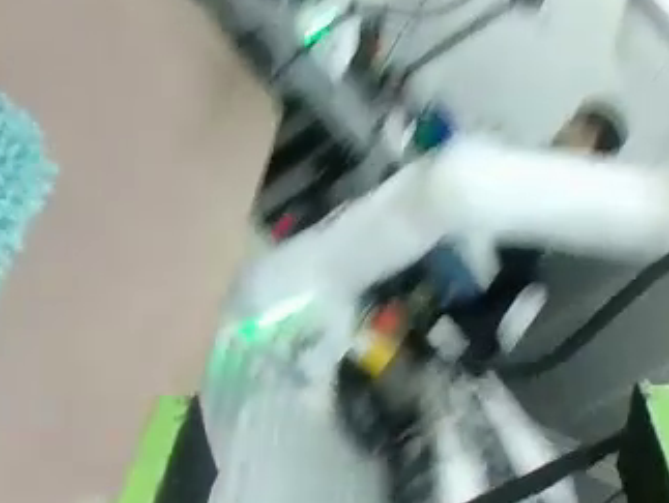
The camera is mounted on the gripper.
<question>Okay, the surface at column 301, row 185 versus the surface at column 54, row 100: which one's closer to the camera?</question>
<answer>surface at column 54, row 100</answer>
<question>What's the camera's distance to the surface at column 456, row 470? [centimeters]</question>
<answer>112.8</answer>
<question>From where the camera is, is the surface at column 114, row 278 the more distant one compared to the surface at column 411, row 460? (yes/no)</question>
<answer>no</answer>
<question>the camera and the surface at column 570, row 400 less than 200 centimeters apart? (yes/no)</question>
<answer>no</answer>
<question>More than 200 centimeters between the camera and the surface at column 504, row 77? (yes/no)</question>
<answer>yes</answer>
